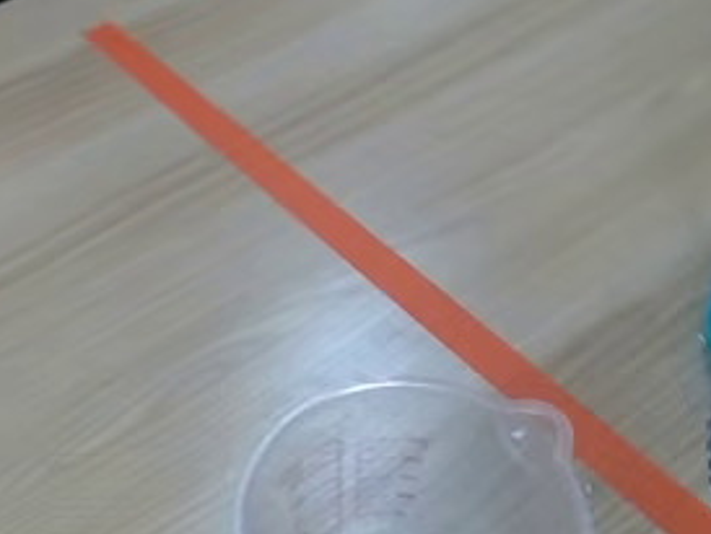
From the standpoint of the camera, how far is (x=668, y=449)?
0.388m

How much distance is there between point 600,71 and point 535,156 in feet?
0.262

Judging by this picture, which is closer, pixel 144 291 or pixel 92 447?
pixel 92 447

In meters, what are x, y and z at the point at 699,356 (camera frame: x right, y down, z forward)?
(0.135, 0.036, 0.420)

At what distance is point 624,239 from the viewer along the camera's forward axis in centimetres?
46.7

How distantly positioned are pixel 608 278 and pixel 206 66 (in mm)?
246

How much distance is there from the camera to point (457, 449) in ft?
1.002

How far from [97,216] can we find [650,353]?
0.251 meters

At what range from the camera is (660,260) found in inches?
18.03

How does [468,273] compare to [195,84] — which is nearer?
[468,273]

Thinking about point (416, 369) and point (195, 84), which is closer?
point (416, 369)

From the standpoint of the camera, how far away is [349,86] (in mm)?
545

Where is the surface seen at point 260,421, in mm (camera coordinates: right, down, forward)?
(-37, 60, 393)

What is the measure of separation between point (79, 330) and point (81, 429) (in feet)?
0.170

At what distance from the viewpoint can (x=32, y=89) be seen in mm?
545

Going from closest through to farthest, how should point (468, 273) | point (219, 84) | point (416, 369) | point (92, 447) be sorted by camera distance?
point (92, 447) → point (416, 369) → point (468, 273) → point (219, 84)

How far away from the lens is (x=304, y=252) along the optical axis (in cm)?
45.9

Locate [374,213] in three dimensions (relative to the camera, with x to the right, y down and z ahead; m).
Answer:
(0.008, -0.024, 0.477)

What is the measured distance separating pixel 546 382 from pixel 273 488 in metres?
0.157

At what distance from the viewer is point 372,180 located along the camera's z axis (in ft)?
1.618

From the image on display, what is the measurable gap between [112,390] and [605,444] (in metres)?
0.192

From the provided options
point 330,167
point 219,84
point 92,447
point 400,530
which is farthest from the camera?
point 219,84

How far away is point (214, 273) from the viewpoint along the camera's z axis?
1.474 ft
